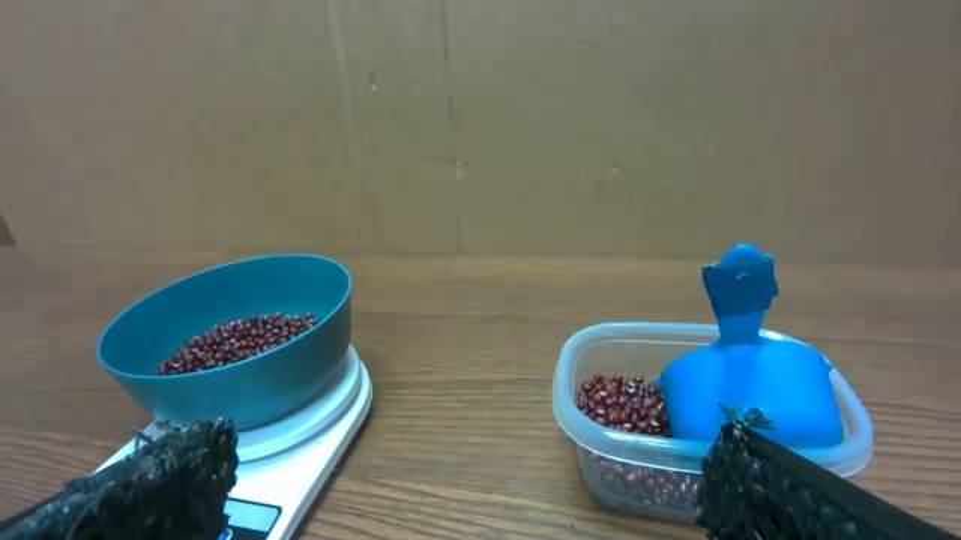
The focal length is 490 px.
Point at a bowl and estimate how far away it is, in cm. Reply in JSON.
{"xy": [251, 390], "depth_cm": 29.1}
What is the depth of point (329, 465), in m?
0.315
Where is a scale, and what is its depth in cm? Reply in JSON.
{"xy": [292, 450], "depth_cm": 31.8}
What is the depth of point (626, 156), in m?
0.563
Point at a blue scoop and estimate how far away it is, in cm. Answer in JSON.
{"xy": [753, 369], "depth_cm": 23.9}
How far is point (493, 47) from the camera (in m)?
0.547
